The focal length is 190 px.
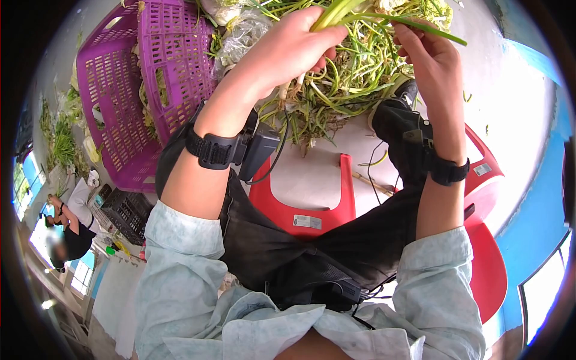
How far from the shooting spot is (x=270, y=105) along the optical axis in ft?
2.256

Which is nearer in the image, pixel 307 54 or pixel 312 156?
pixel 307 54

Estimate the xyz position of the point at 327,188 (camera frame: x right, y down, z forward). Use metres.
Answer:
(0.168, 0.023, 0.943)

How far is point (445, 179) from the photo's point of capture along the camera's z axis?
0.177 m

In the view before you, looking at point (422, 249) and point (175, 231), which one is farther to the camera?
point (422, 249)

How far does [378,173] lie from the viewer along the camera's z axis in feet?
2.893

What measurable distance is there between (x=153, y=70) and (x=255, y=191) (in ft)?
1.537

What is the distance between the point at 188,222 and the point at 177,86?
0.434 meters

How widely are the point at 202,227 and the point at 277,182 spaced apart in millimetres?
728

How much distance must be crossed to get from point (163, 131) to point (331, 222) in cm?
50.9

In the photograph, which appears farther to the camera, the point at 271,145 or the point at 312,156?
the point at 312,156

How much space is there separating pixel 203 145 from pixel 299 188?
0.810 meters

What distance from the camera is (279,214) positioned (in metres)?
0.490

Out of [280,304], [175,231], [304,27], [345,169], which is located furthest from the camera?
[345,169]

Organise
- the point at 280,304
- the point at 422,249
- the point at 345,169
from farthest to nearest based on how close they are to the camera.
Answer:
the point at 345,169 → the point at 280,304 → the point at 422,249

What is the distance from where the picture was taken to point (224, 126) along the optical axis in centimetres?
15.9

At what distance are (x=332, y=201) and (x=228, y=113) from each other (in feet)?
2.938

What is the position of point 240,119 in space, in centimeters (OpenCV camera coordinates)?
(-5.4, -6.3, 16.8)

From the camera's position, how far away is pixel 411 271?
238 mm

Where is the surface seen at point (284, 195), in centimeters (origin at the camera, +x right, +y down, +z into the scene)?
(-5.7, 6.3, 98.1)

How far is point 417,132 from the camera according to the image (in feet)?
0.676

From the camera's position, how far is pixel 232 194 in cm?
31.1

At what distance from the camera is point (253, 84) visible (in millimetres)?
141
